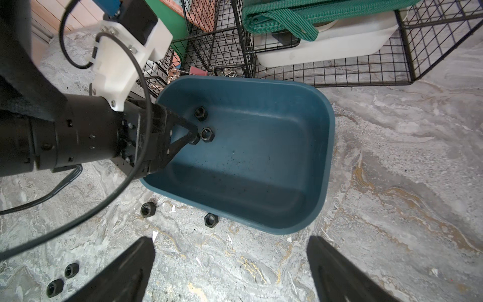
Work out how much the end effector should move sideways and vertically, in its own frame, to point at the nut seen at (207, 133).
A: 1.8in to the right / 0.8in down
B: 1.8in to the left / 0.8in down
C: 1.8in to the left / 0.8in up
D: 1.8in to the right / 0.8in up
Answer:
B
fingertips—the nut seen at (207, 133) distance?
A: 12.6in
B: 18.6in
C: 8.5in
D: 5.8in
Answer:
C
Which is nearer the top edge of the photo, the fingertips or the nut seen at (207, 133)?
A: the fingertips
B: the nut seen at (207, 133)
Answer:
B
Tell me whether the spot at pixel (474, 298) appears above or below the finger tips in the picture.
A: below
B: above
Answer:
A
